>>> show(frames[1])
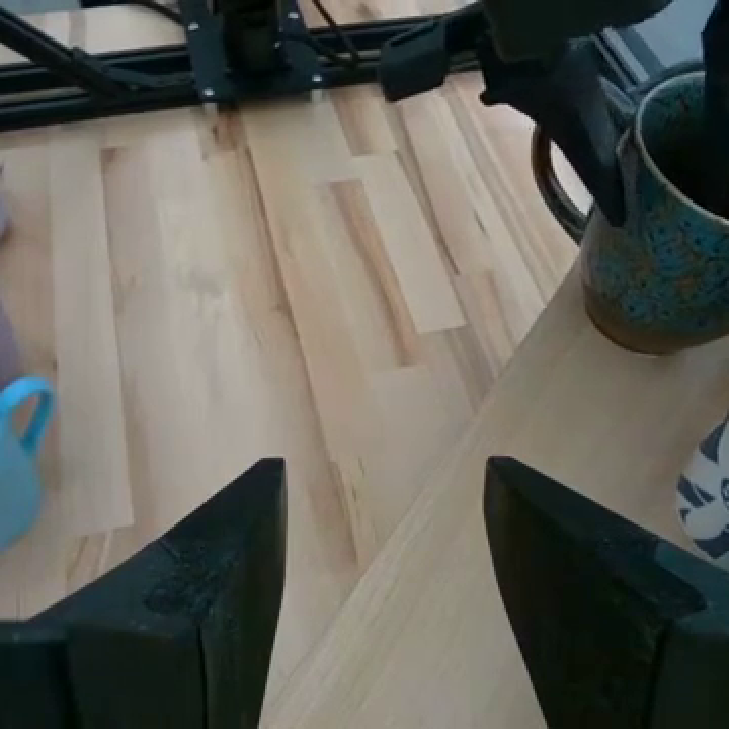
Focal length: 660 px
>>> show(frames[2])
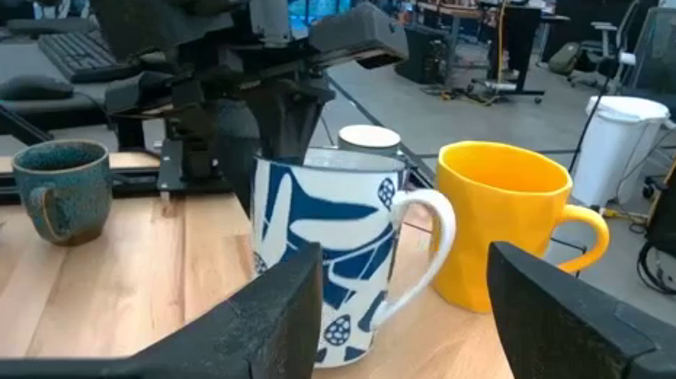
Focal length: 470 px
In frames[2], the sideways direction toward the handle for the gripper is right.
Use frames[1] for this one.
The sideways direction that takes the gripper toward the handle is left.
